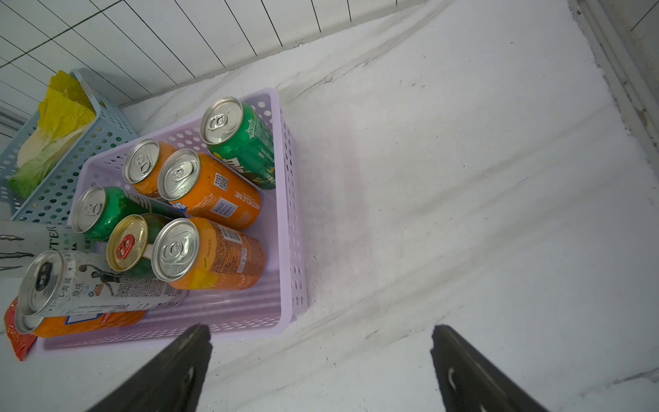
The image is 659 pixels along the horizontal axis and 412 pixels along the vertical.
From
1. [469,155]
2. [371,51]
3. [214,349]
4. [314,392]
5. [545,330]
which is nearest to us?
[545,330]

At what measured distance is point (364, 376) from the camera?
0.781 ft

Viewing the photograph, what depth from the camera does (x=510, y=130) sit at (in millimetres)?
263

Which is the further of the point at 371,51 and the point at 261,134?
the point at 371,51

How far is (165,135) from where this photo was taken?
0.325m

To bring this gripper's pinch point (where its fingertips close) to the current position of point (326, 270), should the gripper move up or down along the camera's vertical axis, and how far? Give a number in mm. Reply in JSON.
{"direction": "down", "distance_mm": 22}

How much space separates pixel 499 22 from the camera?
12.07 inches

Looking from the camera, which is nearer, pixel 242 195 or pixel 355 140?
pixel 242 195

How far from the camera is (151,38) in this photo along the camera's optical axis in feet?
1.442

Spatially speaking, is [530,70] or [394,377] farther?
[530,70]

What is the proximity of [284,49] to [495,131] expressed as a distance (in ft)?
1.276

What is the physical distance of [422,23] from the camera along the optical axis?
0.344 metres

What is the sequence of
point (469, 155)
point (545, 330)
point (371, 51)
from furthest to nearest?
1. point (371, 51)
2. point (469, 155)
3. point (545, 330)

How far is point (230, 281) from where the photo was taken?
0.811ft

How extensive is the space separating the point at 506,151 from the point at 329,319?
267 mm

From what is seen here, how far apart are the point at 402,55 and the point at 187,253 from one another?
0.367 meters

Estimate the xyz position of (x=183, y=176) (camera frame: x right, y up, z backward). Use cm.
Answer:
(-14.2, 2.8, -23.8)

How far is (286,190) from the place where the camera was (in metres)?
0.240

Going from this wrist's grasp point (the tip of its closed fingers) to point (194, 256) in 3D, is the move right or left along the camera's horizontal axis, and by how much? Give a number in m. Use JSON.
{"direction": "left", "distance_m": 0.113}

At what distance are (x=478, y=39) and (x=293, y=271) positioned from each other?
0.370m

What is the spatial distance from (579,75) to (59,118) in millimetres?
795

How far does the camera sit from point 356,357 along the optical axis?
0.804 ft

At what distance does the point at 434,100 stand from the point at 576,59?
15.1 cm

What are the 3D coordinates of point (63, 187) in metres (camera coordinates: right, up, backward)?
(-0.461, 0.030, -0.412)

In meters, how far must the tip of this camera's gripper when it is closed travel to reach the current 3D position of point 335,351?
0.186

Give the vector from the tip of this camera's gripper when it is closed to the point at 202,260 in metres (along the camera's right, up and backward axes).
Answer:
(-0.108, 0.005, -0.113)

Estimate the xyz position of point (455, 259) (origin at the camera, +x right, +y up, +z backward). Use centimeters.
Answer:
(14.2, -5.3, -24.3)
